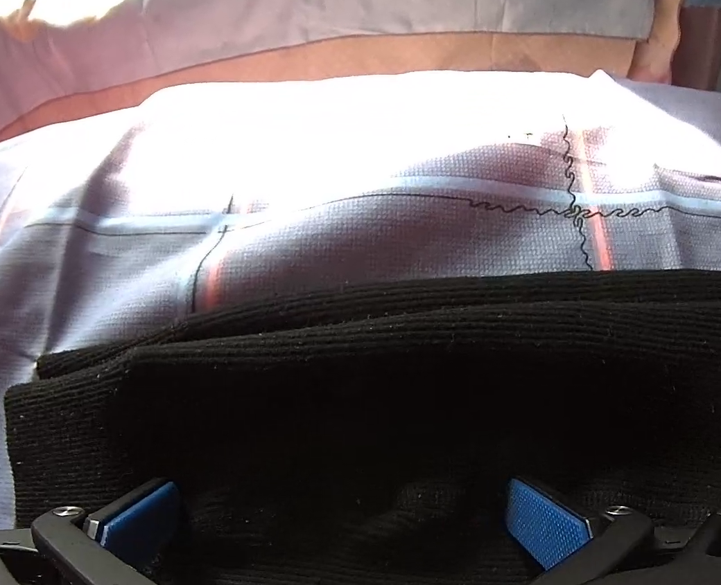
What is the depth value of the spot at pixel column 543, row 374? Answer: Approximately 146 millimeters.
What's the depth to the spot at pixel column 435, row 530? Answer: Approximately 141 millimeters.
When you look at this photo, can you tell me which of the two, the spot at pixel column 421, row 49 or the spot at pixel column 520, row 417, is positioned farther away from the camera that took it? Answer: The spot at pixel column 421, row 49.
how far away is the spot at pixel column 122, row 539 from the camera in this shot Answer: Approximately 96 millimeters.
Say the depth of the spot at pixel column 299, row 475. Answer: Approximately 148 millimeters.
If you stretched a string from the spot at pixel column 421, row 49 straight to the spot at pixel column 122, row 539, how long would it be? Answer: Approximately 664 millimeters.
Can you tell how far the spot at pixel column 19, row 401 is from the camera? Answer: Approximately 156 millimeters.
